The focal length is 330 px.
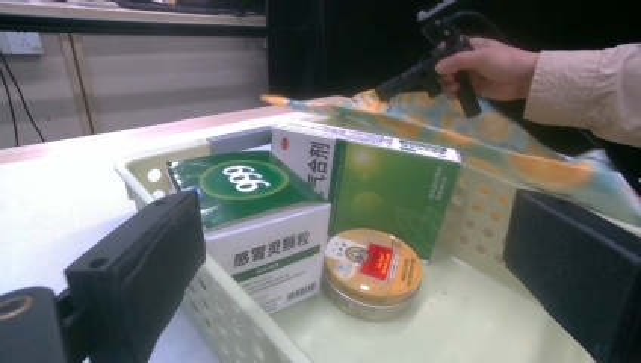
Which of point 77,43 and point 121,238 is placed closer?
point 121,238

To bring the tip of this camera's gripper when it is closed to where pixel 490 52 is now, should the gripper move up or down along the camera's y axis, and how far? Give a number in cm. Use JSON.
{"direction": "up", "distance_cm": 17.1}

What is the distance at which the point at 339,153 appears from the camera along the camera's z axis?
24.7 centimetres

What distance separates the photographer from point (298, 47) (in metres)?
1.520

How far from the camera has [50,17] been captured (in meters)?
0.904

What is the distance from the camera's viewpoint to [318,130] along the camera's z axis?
0.254 metres

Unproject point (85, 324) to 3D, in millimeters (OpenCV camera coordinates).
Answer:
(-40, 24, 55)

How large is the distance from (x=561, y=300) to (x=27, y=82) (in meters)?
1.585

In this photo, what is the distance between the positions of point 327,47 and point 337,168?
133.4 centimetres

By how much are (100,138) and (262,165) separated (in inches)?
14.06

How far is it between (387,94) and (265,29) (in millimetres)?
1068

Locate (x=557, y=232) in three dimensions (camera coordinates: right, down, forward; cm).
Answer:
(5.5, 1.2, 7.6)

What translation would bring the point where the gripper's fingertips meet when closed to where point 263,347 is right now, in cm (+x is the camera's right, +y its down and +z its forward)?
(-3.0, 5.1, 0.3)

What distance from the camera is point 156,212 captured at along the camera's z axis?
0.076 metres

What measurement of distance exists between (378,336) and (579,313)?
157 millimetres

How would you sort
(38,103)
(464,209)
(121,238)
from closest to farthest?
(121,238)
(464,209)
(38,103)

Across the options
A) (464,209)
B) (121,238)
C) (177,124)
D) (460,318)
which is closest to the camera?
(121,238)

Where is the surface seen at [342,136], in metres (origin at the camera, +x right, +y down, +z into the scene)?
(0.016, -0.034, 0.247)

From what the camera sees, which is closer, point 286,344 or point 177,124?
point 286,344

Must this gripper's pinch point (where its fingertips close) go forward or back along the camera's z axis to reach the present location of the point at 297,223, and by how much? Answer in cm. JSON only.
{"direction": "forward", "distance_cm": 7.4}

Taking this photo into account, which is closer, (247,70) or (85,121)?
(85,121)

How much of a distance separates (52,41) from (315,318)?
146.4 centimetres

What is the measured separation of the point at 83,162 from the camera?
0.360 metres

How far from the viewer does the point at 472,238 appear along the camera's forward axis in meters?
0.265

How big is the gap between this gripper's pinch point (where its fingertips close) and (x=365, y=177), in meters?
0.139

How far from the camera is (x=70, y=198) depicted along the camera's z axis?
303 mm

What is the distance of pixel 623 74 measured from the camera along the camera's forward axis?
34.7 cm
